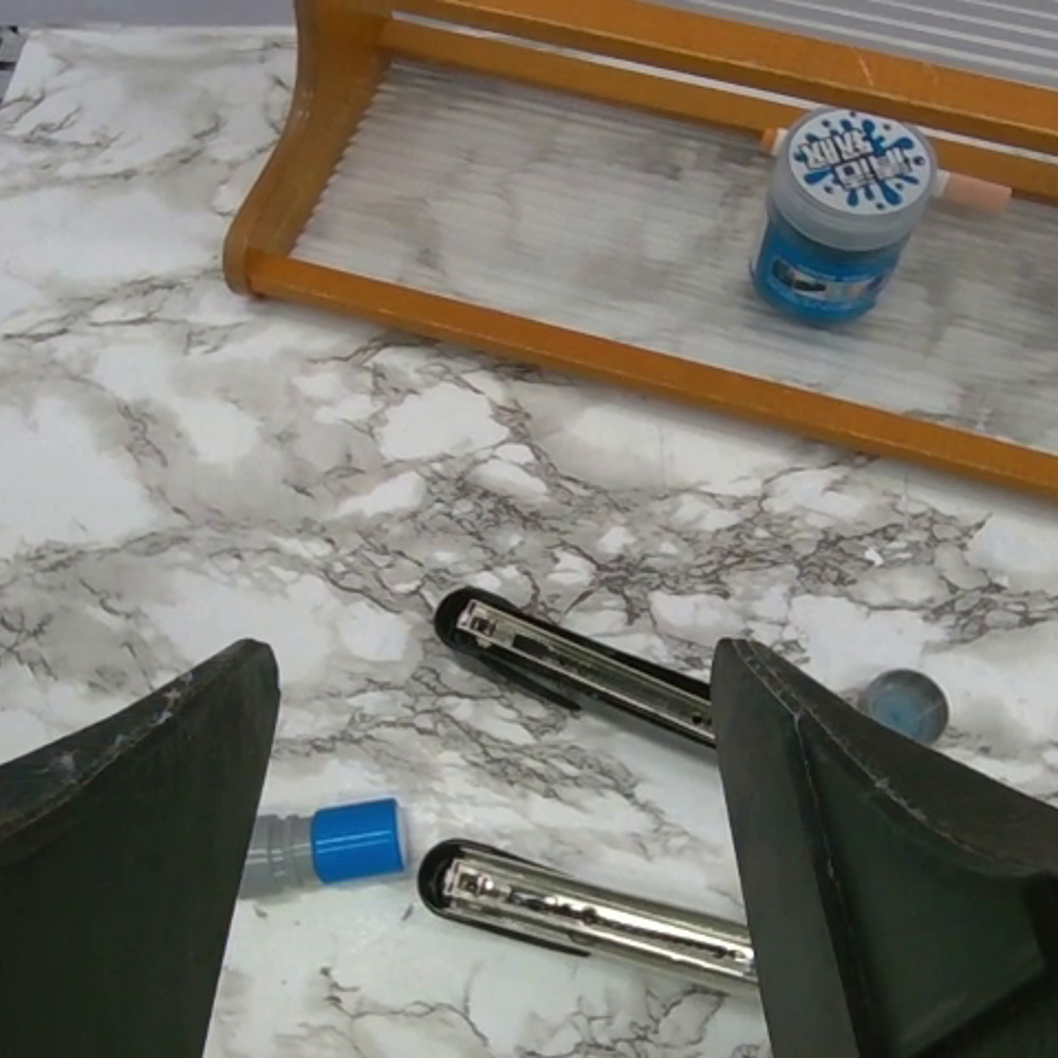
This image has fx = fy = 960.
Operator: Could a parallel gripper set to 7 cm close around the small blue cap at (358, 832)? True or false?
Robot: True.
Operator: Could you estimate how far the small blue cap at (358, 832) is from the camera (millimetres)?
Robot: 344 mm.
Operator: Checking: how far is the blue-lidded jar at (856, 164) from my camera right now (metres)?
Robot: 0.393 m.
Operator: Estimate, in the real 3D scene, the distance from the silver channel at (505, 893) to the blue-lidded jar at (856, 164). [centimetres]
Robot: 32.0 cm.
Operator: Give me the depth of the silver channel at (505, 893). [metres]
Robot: 0.334 m.
